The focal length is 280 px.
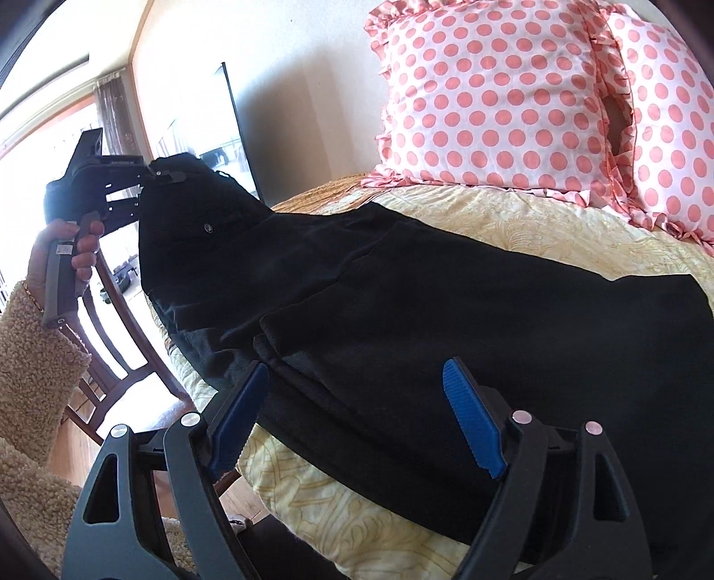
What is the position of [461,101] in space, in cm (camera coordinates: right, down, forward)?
(17.4, -31.2, 35.2)

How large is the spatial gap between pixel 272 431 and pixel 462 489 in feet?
0.333

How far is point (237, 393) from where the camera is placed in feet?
0.270

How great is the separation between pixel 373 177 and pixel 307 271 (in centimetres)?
39.4

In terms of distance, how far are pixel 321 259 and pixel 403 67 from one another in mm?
439

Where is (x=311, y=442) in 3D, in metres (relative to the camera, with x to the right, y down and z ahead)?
(-0.023, 0.077, 0.123)

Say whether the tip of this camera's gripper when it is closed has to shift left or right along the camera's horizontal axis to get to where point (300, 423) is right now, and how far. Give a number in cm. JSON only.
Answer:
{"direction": "left", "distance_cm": 3.1}

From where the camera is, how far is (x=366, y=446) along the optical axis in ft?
0.381

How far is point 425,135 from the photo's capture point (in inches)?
16.40

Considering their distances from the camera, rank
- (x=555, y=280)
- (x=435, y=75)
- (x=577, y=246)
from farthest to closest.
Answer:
1. (x=435, y=75)
2. (x=577, y=246)
3. (x=555, y=280)

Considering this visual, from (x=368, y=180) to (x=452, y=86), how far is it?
26.5cm

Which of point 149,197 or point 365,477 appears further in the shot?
point 149,197

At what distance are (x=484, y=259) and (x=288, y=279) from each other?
17.3 cm

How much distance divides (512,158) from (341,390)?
0.404 meters

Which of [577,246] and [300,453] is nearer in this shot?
[300,453]

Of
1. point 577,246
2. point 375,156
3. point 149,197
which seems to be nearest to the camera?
point 577,246

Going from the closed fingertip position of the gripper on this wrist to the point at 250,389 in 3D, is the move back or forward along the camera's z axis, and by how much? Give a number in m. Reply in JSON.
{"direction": "back", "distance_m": 0.040}

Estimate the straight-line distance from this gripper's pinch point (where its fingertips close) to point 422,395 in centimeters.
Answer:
4.0

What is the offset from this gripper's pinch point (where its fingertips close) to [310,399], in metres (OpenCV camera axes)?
(-0.027, 0.026, 0.018)

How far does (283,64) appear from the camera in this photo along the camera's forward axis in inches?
25.28

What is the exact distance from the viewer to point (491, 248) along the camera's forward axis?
0.697 ft

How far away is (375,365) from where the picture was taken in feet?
0.524

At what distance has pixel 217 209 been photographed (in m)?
0.313

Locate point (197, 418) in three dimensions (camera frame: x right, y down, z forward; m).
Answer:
(-0.047, 0.039, 0.066)

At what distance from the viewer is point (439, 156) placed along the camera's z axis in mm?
418

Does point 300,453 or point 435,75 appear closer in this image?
point 300,453

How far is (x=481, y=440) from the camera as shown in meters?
0.071
